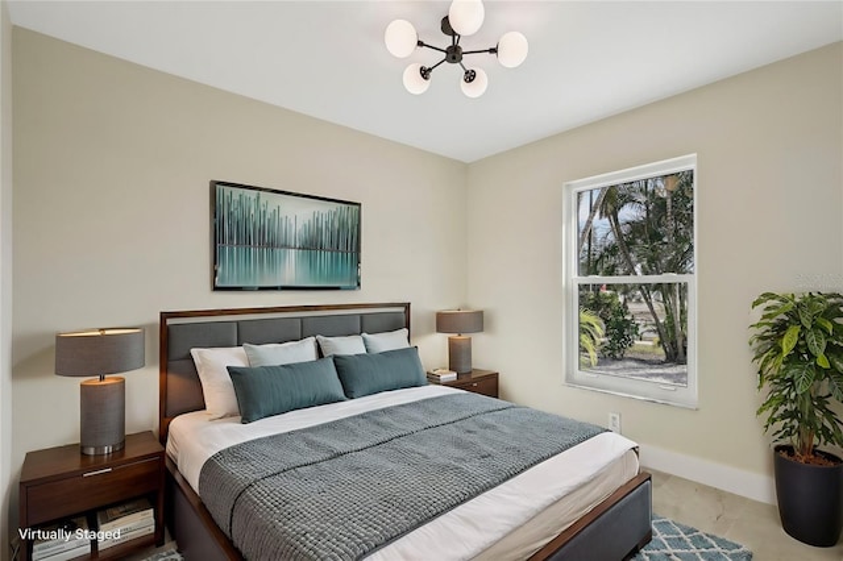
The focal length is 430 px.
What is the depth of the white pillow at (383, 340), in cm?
343.8
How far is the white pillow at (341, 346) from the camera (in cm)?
314.3
